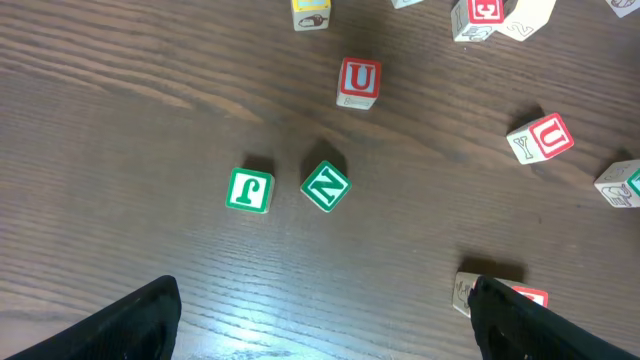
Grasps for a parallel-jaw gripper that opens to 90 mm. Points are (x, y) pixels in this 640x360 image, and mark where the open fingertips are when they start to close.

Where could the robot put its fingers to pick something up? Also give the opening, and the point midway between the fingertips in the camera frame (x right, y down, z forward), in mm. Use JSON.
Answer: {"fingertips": [[325, 84], [385, 93]], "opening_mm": 52, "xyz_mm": [28, -78, 277]}

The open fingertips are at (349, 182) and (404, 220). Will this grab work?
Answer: No

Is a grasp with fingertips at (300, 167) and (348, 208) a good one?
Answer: Yes

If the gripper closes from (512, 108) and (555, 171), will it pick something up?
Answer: Yes

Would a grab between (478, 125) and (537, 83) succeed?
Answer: No

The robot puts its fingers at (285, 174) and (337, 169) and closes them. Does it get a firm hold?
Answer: No

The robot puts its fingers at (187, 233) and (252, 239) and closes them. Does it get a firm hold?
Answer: No

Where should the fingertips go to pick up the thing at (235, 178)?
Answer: [[222, 186], [285, 197]]

